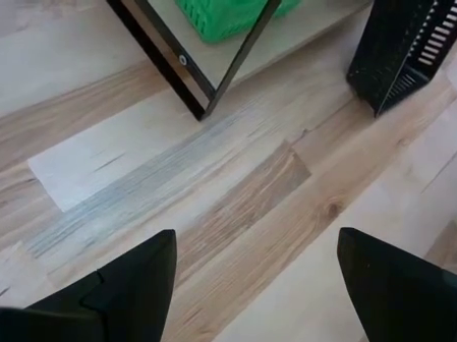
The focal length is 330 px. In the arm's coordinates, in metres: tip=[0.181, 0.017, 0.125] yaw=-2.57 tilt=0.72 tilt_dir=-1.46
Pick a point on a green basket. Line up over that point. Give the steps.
Green basket: pixel (220, 18)
Going straight down, the gripper lands at: (168, 265)
Offset right in the picture ~ 0.008 m
Offset up in the picture ~ 0.149 m
Picture right, in the arm's axes = (cos(yaw), sin(yaw)) = (cos(-2.57), sin(-2.57)) = (-0.841, -0.541)
Picture up, in the arm's axes = (-sin(yaw), cos(yaw)) = (0.541, -0.841)
Move = offset right * picture right + offset up * picture up = 0.008 * (-0.841, -0.541) + 0.149 * (0.541, -0.841) = (0.074, -0.130) m
Goal = tip + move = (0.181, 0.017) + (0.074, -0.130) = (0.255, -0.113) m
Distance to move = sqrt(0.074**2 + (-0.130)**2) = 0.150 m
Lined up already (within 0.02 m)? 0.150 >= 0.02, so no
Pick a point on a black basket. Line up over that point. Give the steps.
Black basket: pixel (414, 26)
Going straight down, the gripper lands at: (168, 265)
Offset right in the picture ~ 0.174 m
Offset up in the picture ~ 0.190 m
Picture right, in the arm's axes = (cos(yaw), sin(yaw)) = (cos(-2.57), sin(-2.57)) = (-0.841, -0.541)
Picture up, in the arm's axes = (-sin(yaw), cos(yaw)) = (0.541, -0.841)
Move = offset right * picture right + offset up * picture up = 0.174 * (-0.841, -0.541) + 0.190 * (0.541, -0.841) = (-0.044, -0.254) m
Goal = tip + move = (0.181, 0.017) + (-0.044, -0.254) = (0.137, -0.237) m
Distance to move = sqrt((-0.044)**2 + (-0.254)**2) = 0.258 m
Lined up already (within 0.02 m)? 0.258 >= 0.02, so no
